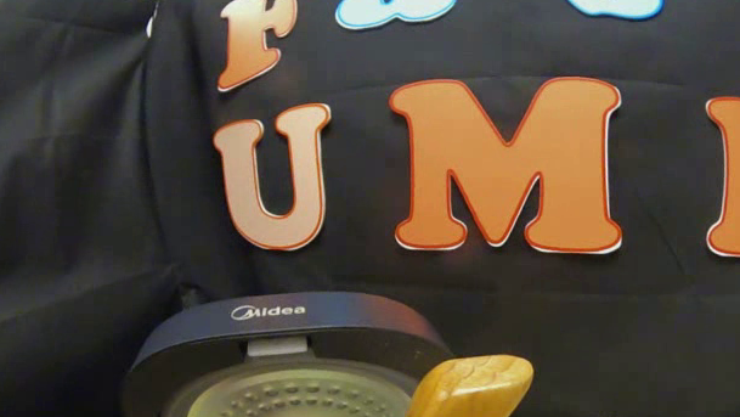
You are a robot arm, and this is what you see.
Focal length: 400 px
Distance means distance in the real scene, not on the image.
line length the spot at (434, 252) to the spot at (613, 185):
320 millimetres.
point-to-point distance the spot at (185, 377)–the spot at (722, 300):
735 millimetres.
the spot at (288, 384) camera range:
192 millimetres.
